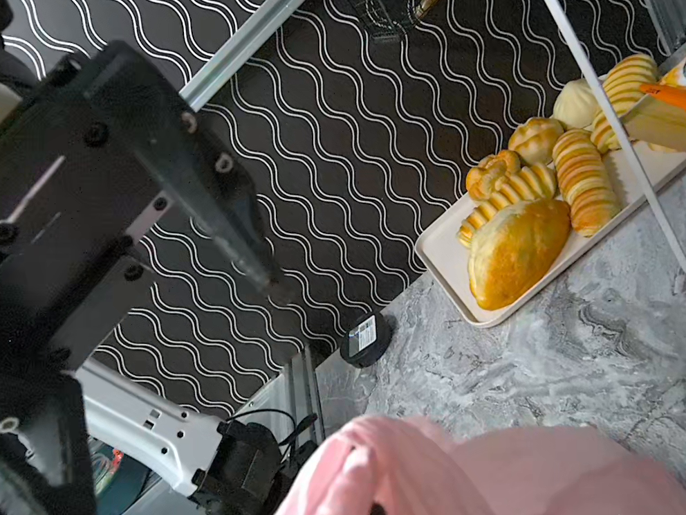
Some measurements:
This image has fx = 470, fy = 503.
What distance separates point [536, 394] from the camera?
Close to 17.0 inches.
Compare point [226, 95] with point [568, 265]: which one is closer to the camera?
Point [568, 265] is nearer the lens.
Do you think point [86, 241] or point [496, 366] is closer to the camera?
It's point [86, 241].
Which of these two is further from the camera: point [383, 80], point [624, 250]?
The more distant is point [383, 80].
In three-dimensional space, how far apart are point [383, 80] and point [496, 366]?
Close to 15.6 inches.
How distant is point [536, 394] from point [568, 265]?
Estimated: 5.9 inches.
